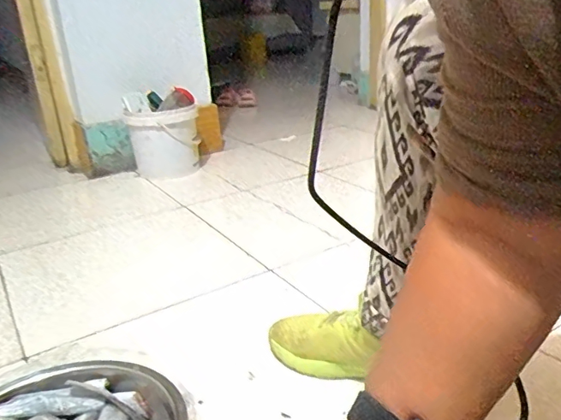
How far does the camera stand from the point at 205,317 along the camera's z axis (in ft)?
2.64

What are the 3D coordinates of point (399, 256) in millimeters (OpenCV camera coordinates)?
(112, 44, 478)

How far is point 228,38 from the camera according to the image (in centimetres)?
258.2

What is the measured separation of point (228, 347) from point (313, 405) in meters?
0.17

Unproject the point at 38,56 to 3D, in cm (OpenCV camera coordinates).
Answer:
(-74.1, -47.1, 161.3)

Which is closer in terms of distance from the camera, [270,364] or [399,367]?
[399,367]

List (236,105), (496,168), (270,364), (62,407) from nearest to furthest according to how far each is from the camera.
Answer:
1. (496,168)
2. (62,407)
3. (270,364)
4. (236,105)

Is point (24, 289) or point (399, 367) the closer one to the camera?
point (399, 367)

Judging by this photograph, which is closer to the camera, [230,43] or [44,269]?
[44,269]

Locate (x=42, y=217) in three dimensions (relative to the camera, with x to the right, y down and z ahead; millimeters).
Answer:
(-564, 18, 1241)

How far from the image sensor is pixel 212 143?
1.64 metres

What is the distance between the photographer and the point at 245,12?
2.73 m

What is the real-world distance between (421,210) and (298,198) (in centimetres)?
87.2

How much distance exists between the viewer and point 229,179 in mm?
1486

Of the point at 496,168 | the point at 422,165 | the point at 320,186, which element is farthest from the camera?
the point at 320,186

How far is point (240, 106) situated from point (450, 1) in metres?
2.24

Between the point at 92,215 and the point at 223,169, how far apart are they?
442mm

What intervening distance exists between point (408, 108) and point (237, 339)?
472 millimetres

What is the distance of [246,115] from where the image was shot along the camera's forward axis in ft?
7.93

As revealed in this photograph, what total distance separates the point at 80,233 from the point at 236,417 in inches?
27.52

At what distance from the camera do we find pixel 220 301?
33.18 inches

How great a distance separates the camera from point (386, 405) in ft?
0.99

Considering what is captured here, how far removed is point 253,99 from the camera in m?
2.50
